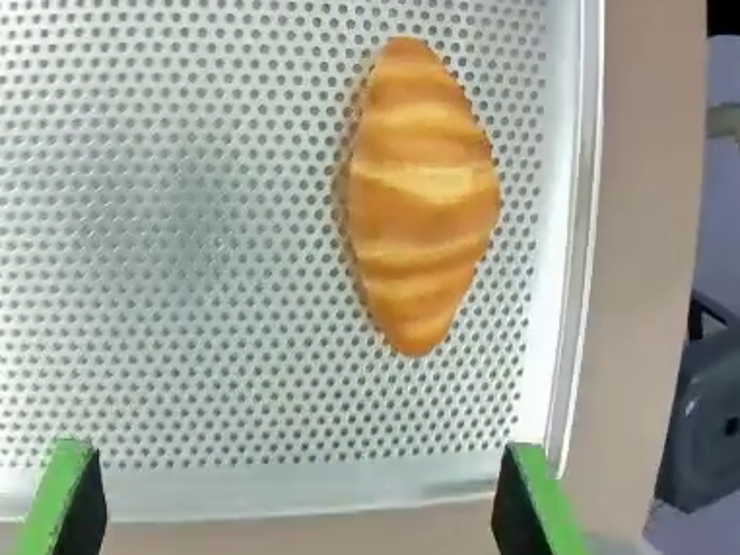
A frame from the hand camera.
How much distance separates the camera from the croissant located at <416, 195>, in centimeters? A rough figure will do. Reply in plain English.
From where the picture was taken, the croissant located at <416, 195> is about 29 cm away.
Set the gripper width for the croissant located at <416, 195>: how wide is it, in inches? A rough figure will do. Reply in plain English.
The physical width of the croissant located at <416, 195> comes out to 3 in.
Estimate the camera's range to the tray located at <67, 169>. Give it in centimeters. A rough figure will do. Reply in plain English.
The distance from the camera to the tray located at <67, 169> is 31 cm.
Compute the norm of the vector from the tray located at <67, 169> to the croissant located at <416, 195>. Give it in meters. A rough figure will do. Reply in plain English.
The croissant located at <416, 195> lies at a distance from the tray located at <67, 169> of about 0.16 m.
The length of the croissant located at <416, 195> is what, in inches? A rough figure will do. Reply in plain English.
The actual length of the croissant located at <416, 195> is close to 5 in.
